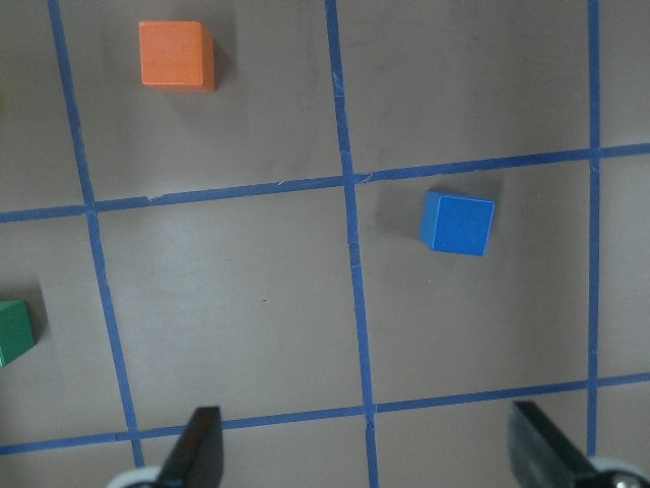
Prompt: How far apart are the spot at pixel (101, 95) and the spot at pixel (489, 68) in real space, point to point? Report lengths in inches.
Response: 13.9 in

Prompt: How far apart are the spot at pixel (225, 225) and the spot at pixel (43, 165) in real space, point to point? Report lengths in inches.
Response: 6.9 in

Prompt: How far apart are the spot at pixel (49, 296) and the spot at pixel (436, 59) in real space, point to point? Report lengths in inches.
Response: 17.0 in

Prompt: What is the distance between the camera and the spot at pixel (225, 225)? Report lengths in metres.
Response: 0.452 m

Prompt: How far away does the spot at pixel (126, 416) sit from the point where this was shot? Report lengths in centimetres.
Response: 48.6 cm

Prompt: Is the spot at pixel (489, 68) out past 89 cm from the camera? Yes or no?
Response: no

